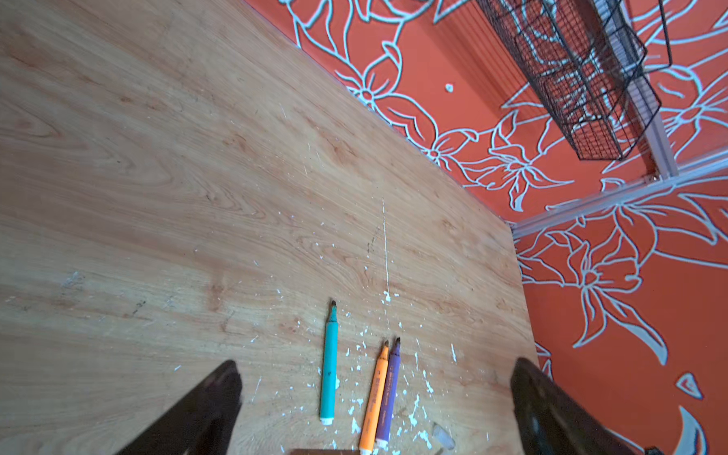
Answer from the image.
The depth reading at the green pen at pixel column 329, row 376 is 0.32 meters.
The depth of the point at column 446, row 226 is 0.63 meters.
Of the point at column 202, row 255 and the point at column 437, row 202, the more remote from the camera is the point at column 437, row 202.
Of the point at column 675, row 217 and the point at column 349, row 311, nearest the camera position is the point at column 349, row 311.
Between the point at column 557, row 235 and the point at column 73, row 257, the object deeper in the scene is the point at column 557, row 235.
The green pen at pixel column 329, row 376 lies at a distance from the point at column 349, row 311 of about 0.08 meters.
